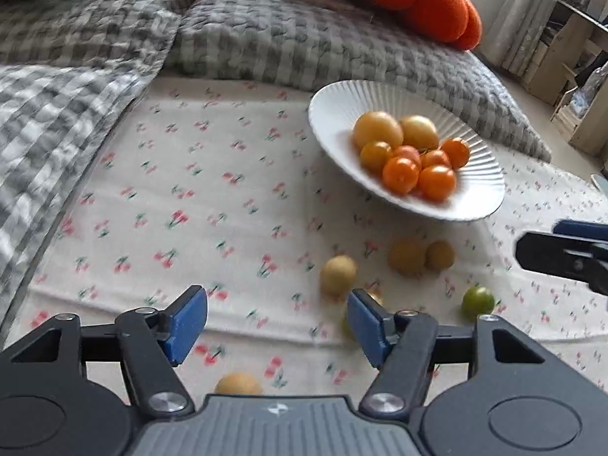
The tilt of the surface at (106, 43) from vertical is 58°.
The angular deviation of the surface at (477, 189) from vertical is 60°.
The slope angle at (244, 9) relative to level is 4°.
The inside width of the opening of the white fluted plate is 197mm.
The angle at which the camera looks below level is 48°.
